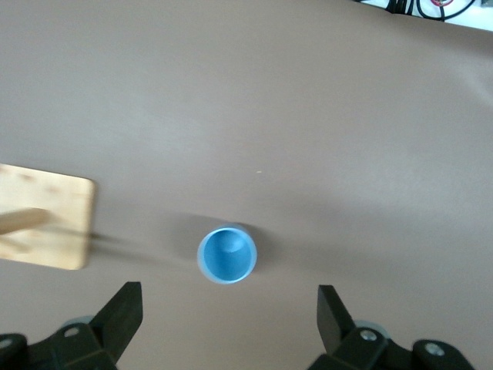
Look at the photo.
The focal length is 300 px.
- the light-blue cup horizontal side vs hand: left
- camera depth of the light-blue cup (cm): 50.9
